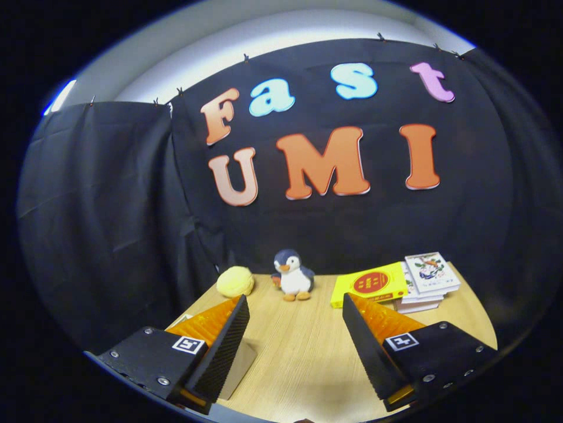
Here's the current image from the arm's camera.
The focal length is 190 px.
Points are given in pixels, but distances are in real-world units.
* **measured distance the point at (436, 232) to the point at (209, 204):** 1.206 m
* **Euclidean distance the point at (184, 161) to the point at (410, 227):** 1.320 m
* **camera depth of the point at (184, 161):** 1.101 m
